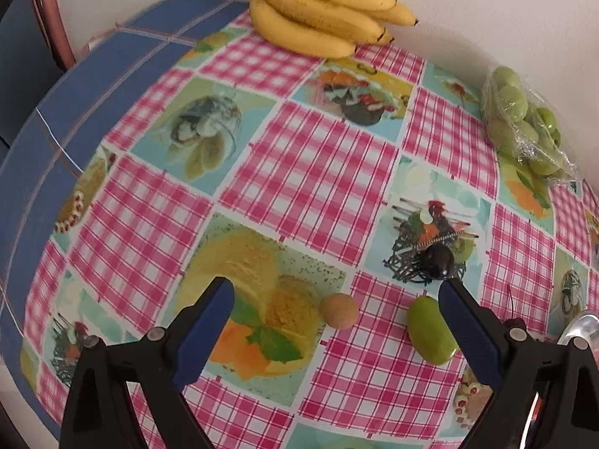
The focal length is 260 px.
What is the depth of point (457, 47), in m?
0.30
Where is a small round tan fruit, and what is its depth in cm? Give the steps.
Position in the image: (340, 311)
Opposite edges: (320, 310), (359, 312)
Apparent span = √((359 - 320)² + (312 - 310)²) = 39 px
Actual span ≈ 2.6 cm
Depth = focal length · actual span / apparent span = 260 · 2.6 / 39 = 17.3 cm
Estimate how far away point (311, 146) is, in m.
0.23
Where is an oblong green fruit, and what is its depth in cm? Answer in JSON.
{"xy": [431, 329], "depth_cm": 15.7}
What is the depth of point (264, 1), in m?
0.25
